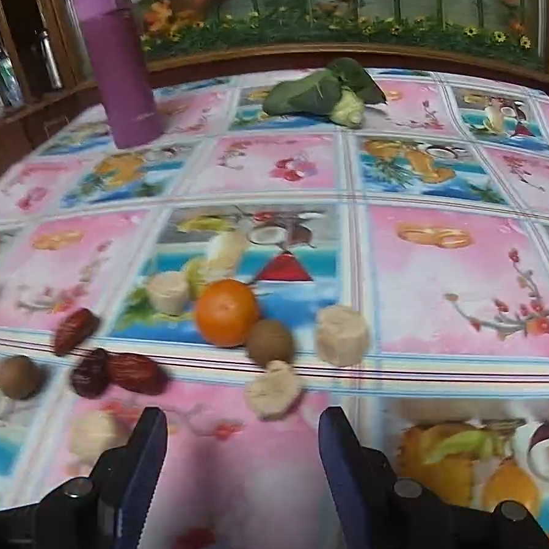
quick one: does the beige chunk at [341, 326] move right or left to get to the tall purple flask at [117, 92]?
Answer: left
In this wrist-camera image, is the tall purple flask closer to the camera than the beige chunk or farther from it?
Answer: farther
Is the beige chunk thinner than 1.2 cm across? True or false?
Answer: false
